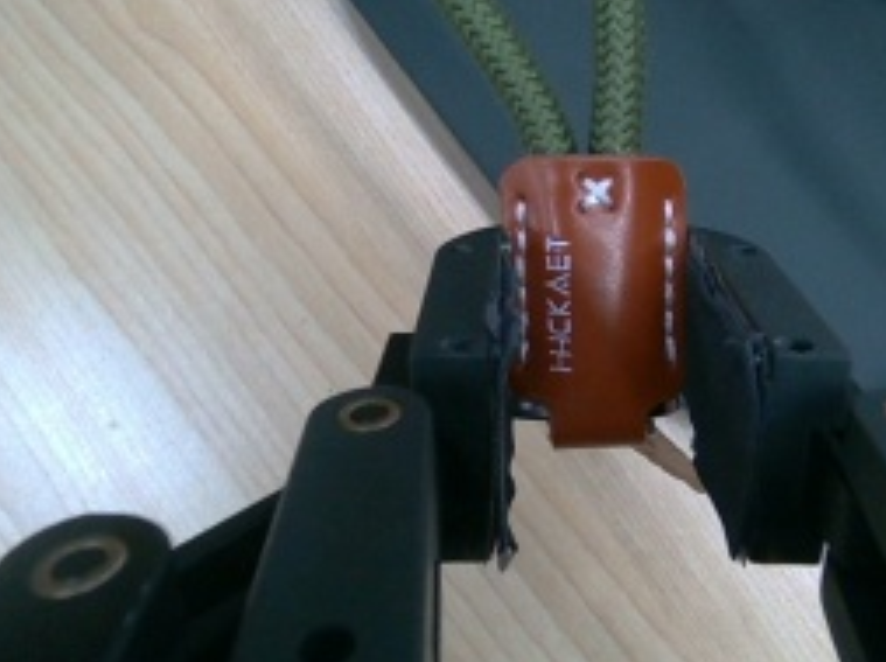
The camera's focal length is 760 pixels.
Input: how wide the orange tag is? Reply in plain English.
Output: 1.9 cm, roughly.
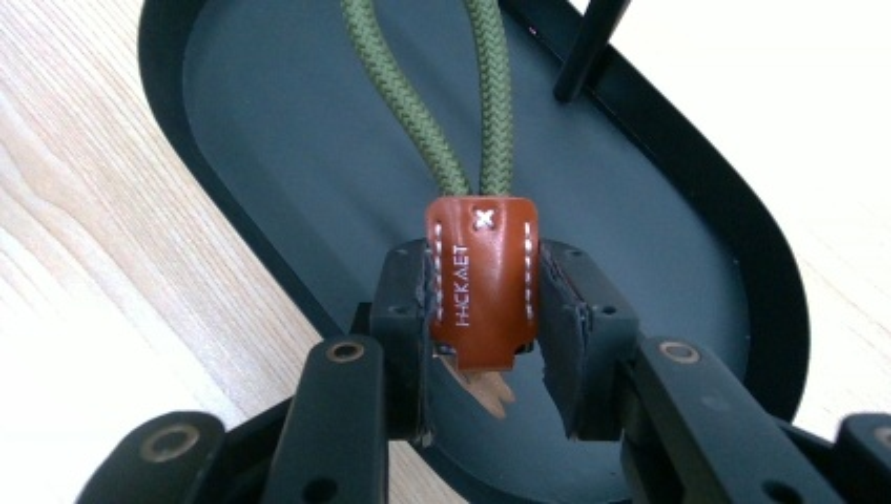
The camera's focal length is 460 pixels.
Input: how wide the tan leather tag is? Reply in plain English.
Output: 2.0 cm, roughly.
